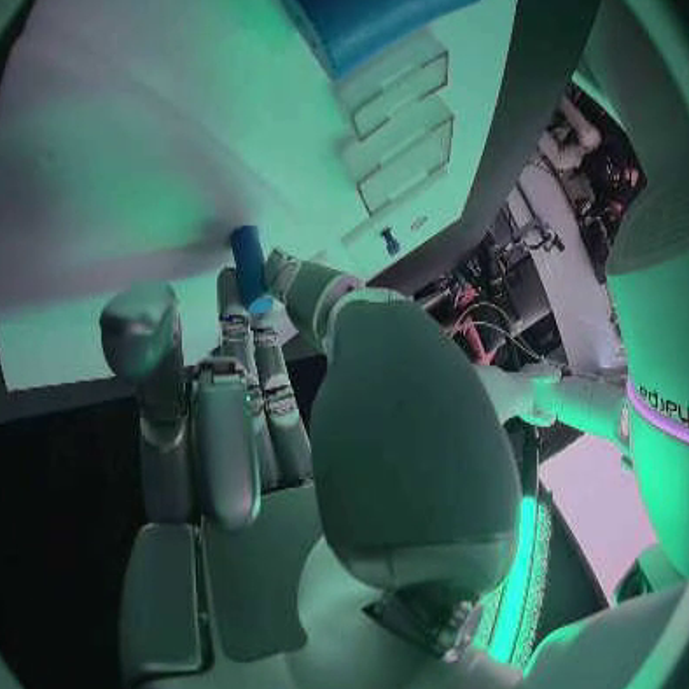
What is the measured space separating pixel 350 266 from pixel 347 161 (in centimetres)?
14.1

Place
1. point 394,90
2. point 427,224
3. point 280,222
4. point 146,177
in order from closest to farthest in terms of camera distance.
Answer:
1. point 146,177
2. point 394,90
3. point 280,222
4. point 427,224

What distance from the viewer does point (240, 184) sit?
0.320 ft

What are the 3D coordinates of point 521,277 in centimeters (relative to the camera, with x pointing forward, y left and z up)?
(126.5, -115.0, 34.4)

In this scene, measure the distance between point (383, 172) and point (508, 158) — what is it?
232 millimetres

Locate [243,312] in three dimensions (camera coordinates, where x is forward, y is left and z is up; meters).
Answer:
(0.114, 0.052, 0.014)

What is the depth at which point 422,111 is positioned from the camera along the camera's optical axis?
9.8 centimetres

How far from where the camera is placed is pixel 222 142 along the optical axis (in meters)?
0.07

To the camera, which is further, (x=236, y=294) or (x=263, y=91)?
(x=236, y=294)

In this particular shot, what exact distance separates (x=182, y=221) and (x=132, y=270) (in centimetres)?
3.7

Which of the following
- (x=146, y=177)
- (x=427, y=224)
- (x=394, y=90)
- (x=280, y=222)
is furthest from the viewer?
(x=427, y=224)

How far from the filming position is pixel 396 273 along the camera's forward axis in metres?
0.42

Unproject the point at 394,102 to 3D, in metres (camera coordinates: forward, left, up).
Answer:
(0.090, -0.026, 0.093)

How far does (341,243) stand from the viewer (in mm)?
210

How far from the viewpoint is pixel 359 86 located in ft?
0.27

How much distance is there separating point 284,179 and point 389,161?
0.06 m

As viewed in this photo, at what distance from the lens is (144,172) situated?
60 mm

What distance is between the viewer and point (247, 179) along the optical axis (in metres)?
0.10

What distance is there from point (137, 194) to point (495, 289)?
0.78 meters

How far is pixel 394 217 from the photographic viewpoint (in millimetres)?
208

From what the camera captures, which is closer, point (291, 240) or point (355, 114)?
point (355, 114)
